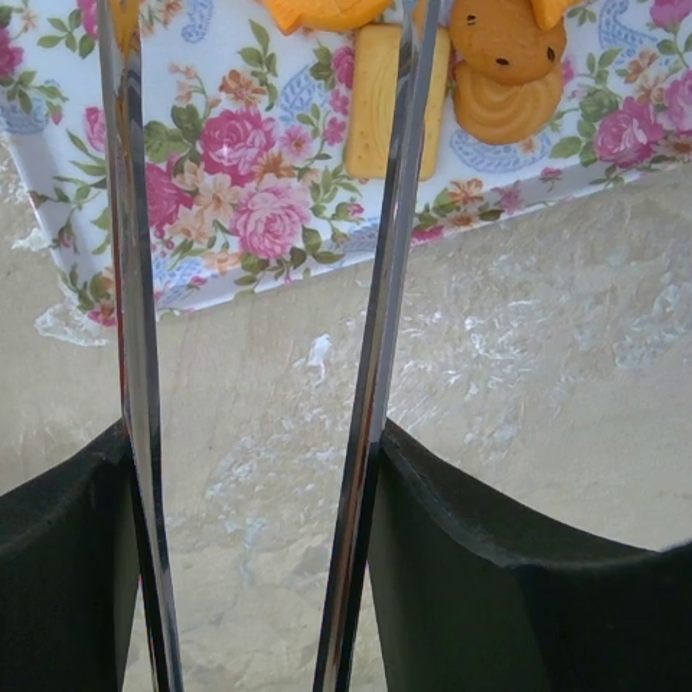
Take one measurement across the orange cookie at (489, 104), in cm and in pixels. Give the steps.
True size ≈ 3.7 cm
Opposite edges: (454, 101), (553, 110)
Size in pixels = √((553 - 454)² + (110 - 101)²) = 99 px
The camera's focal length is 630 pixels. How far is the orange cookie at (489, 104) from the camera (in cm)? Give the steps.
Distance = focal length · true size / size in pixels = 630 · 3.7 / 99 = 23.5 cm
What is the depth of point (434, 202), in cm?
25.9
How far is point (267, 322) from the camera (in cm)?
28.0
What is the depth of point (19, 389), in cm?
29.3
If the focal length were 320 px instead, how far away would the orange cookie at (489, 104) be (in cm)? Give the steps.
Distance = focal length · true size / size in pixels = 320 · 3.7 / 99 = 12.0 cm
